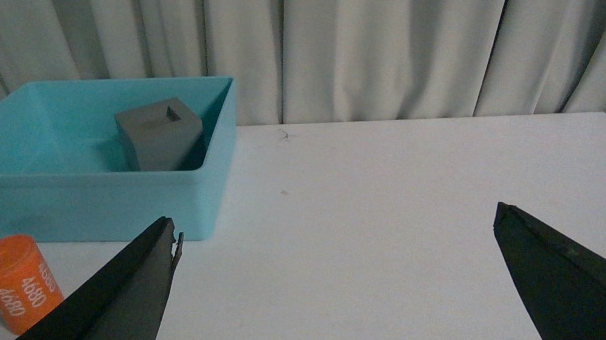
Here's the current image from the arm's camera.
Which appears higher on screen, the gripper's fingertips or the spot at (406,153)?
In the image, the spot at (406,153) appears higher than the gripper's fingertips.

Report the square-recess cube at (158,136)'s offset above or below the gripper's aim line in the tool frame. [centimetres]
The gripper's vertical error to the square-recess cube at (158,136), expressed in its own frame, is 17.5 centimetres down.

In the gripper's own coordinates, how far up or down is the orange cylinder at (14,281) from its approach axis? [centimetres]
For the arm to point straight at the orange cylinder at (14,281), its up/down shift in the gripper's own frame is 19.8 centimetres down.

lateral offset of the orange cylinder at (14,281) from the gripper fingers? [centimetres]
For the fingers to line up with the orange cylinder at (14,281), the hand should shift 23.1 centimetres to the left.

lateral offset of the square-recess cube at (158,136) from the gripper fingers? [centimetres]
For the fingers to line up with the square-recess cube at (158,136), the hand should shift 16.3 centimetres to the left.

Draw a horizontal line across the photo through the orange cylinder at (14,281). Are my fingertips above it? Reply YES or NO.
YES.

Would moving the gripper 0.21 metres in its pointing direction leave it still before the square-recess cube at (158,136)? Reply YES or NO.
YES

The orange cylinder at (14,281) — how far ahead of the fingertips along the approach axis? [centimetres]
For the fingertips to be even with the orange cylinder at (14,281), the arm must advance 14.1 centimetres.

